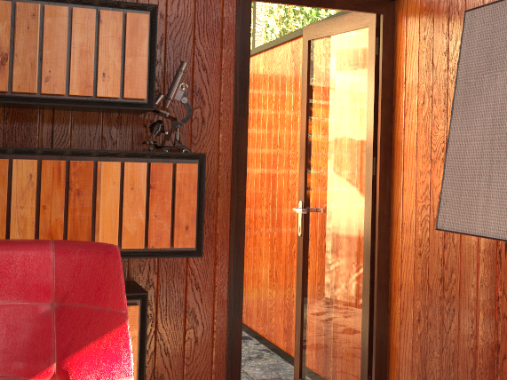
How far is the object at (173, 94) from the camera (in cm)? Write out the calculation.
Endpoints: (182, 60), (177, 151)
Physical size ≈ 34.9 cm
Apparent size = sqrt((182 - 177)^2 + (151 - 60)^2) = 91 px
Focal length ≈ 790 px
Depth = focal length * physical size / apparent size = 790 * 34.9 / 91 = 303.0 cm
